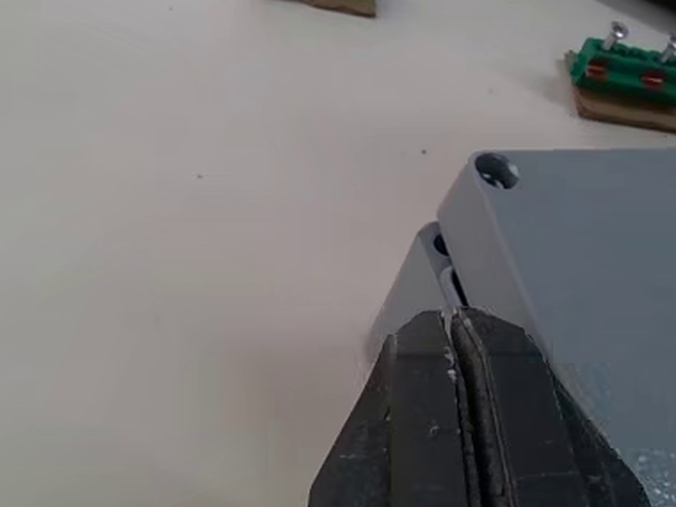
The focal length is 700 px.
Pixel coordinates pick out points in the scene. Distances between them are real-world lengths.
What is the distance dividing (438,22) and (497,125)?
46 mm

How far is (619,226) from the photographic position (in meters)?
0.113

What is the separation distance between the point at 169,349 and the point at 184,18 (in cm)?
10.5

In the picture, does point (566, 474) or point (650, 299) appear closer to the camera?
point (566, 474)

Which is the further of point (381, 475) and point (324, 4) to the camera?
point (324, 4)

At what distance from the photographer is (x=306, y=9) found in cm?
21.9

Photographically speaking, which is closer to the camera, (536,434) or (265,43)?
(536,434)

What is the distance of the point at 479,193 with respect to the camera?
0.363 feet

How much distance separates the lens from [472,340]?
0.286ft

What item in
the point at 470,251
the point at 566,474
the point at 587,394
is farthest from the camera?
the point at 470,251

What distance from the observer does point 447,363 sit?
81 mm

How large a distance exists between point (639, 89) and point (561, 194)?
13.1 centimetres

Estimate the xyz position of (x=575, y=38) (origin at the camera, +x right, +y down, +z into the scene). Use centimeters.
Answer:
(8.4, -7.6, 24.5)

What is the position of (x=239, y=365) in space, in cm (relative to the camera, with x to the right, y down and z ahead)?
(-2.0, 2.3, 14.5)

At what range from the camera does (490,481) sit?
6.3 cm

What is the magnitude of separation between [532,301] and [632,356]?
0.055 feet

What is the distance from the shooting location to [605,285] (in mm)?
105

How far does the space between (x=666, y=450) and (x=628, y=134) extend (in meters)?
0.155

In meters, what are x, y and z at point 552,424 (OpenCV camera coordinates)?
(0.021, 0.017, 0.068)

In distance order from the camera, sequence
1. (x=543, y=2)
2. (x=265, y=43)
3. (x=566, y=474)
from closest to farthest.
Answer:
1. (x=566, y=474)
2. (x=265, y=43)
3. (x=543, y=2)

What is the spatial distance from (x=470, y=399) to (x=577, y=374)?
2.6 centimetres

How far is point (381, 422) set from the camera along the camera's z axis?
72 millimetres

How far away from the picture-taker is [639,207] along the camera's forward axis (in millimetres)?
117
